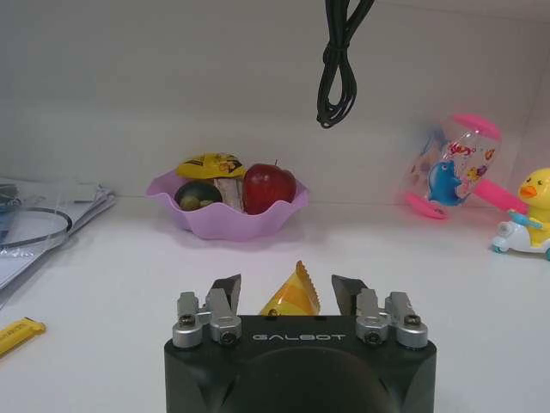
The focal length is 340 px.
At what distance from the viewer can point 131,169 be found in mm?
547

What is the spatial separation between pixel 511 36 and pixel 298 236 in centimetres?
49.6

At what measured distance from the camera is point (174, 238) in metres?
0.418

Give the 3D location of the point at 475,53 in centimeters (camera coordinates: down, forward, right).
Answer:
(-26.0, 55.6, 34.2)

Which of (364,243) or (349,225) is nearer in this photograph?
(364,243)

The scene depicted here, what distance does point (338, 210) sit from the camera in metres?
0.574

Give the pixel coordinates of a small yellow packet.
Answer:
[292,297]

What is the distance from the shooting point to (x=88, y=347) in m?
0.240

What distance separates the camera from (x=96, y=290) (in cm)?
30.6

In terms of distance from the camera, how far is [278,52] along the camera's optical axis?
1.692ft

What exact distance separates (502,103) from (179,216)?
589 millimetres

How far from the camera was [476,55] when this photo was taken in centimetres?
55.7

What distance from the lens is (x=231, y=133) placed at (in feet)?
1.801

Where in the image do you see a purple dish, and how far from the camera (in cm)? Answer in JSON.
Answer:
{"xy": [225, 211], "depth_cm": 37.7}

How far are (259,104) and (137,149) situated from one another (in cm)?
20.8

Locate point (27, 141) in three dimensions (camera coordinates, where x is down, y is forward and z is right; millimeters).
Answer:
(-104, 512, -373)

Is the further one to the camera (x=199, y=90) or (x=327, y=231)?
(x=199, y=90)

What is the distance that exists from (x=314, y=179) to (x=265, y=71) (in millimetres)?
196

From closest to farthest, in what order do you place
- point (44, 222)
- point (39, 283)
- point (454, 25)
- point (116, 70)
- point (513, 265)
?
point (39, 283)
point (44, 222)
point (513, 265)
point (116, 70)
point (454, 25)
